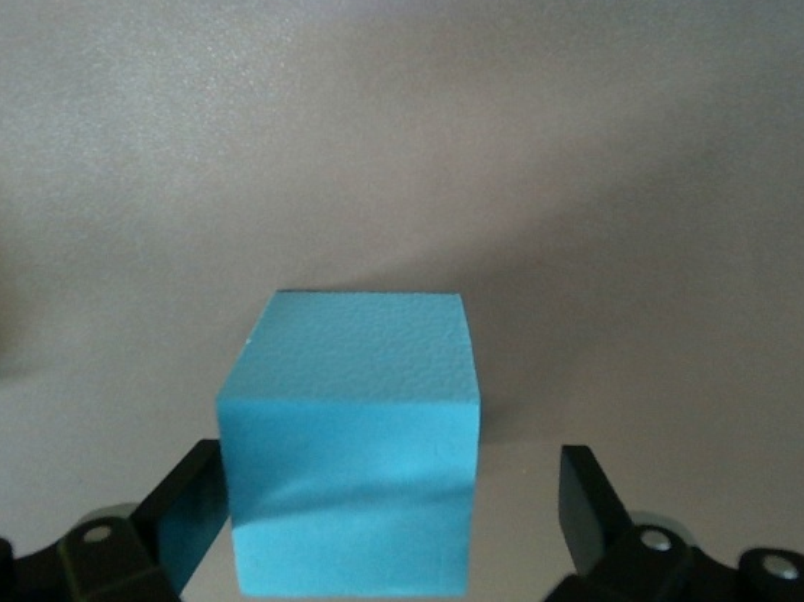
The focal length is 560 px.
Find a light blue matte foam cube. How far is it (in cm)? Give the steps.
Pixel: (349, 403)
Edge pixels: (220, 443), (477, 443)
Size in pixels = 477 − 220 = 257 px
Physical size ≈ 5.9 cm
Distance from the camera = focal length × physical size / size in pixels = 560 × 5.9 / 257 = 12.9 cm
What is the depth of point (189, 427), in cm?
19.8
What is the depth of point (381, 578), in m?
0.143
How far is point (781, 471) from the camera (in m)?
0.208
